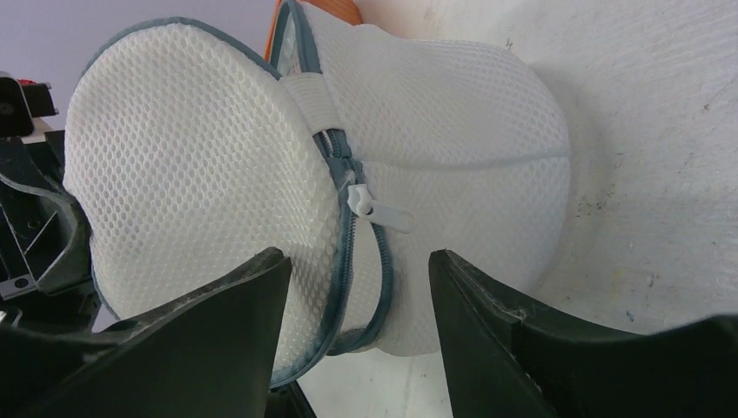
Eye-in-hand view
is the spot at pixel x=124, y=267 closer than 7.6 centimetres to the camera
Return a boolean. false
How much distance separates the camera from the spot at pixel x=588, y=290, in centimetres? The camera is separated from the spot at pixel x=588, y=290 by 16.9 centimetres.
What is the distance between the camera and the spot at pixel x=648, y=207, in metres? Seen from the camera, the spot at pixel x=648, y=207 lies at a depth of 0.152 metres.
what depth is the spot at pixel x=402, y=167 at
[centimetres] The spot at pixel x=402, y=167 has a depth from the camera of 14.0 centimetres.
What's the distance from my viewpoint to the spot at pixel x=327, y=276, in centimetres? The range from the camera to the spot at pixel x=327, y=276 is 13.0 centimetres.
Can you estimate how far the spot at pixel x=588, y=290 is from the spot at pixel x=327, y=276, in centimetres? Between the spot at pixel x=327, y=276 and the spot at pixel x=588, y=290, the distance is 12.1 centimetres.
